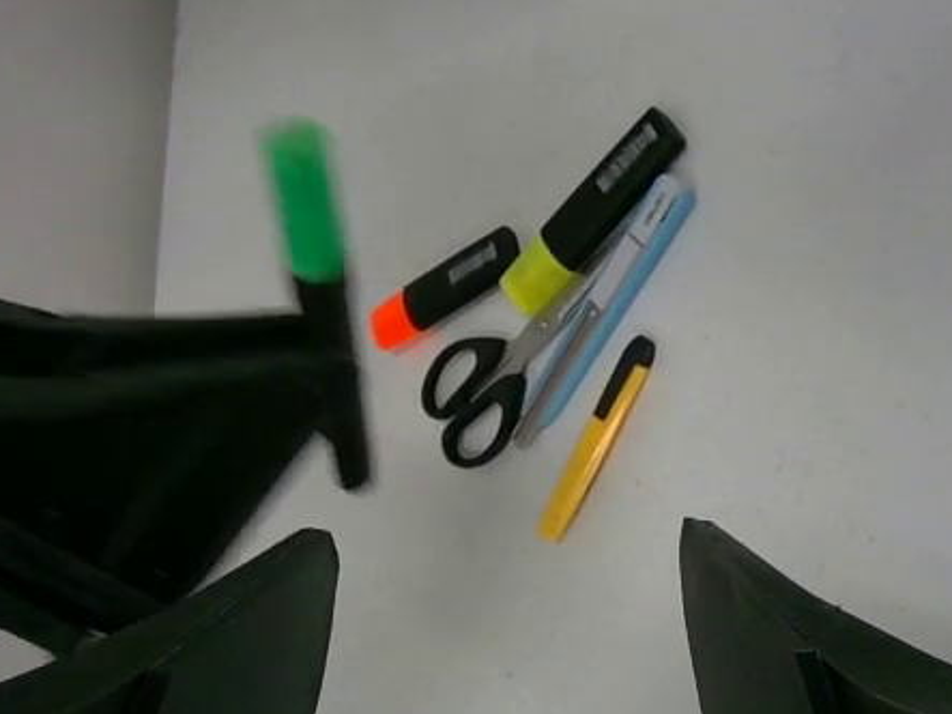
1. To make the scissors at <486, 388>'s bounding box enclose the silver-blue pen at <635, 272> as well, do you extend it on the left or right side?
right
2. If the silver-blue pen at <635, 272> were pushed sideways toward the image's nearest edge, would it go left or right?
right
